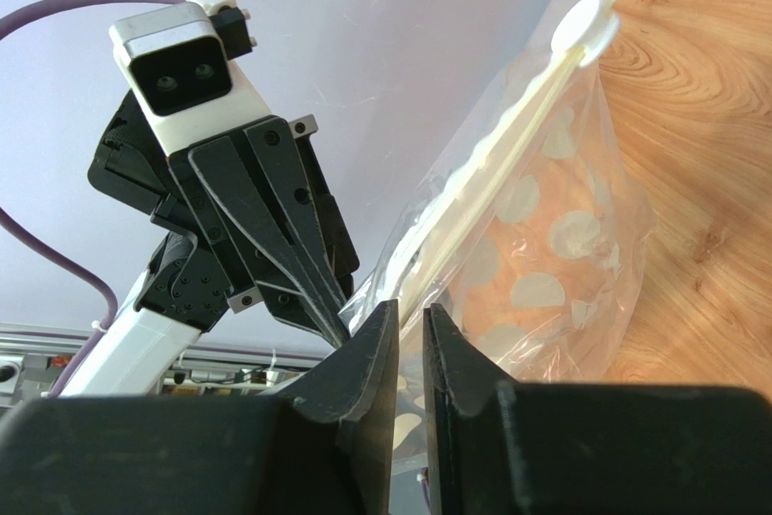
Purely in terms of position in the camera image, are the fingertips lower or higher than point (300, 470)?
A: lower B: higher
B: higher
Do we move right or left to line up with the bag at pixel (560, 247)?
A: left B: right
B: right
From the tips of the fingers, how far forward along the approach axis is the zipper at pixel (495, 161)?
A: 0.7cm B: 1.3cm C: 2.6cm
C: 2.6cm
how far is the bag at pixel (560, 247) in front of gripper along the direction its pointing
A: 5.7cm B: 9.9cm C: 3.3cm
C: 3.3cm
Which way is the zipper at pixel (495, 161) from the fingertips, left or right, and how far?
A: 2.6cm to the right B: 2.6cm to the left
A: 2.6cm to the right
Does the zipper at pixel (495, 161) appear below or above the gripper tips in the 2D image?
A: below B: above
B: above
